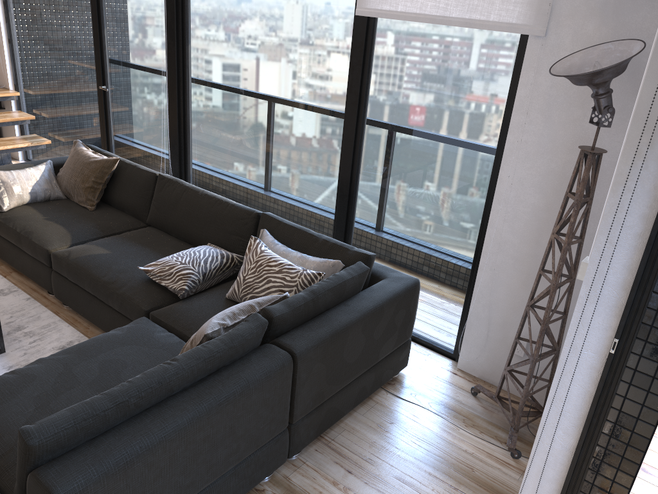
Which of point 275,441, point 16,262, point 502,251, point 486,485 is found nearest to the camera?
point 275,441

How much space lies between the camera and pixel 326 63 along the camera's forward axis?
3363 mm

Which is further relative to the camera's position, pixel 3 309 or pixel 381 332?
pixel 3 309

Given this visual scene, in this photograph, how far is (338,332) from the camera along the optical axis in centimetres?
245

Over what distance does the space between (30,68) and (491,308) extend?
4969 mm

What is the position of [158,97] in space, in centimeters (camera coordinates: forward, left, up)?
(444, 133, 123)

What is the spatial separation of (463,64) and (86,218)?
2.61 metres

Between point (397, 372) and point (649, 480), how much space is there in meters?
1.27

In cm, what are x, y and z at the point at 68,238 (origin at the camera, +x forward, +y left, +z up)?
(355, 162, 10)

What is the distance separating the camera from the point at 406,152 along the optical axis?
319 cm

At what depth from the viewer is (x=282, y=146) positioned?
12.4ft

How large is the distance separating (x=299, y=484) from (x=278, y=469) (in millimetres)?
119

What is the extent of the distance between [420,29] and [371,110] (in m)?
0.51

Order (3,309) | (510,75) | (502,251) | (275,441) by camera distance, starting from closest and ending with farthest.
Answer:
(275,441) → (510,75) → (502,251) → (3,309)

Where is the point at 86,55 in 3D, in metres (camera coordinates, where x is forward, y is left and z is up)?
(4.87, 2.07, 1.71)

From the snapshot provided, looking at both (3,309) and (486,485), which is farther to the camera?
(3,309)

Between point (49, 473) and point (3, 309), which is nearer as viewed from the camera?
point (49, 473)

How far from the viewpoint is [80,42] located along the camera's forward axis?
16.0 feet

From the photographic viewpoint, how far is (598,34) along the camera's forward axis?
7.77 ft

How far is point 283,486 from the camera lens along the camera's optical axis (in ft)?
7.78

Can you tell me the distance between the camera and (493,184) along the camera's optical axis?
9.48 feet

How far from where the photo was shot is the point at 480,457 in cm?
263

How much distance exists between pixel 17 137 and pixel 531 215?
4935 mm
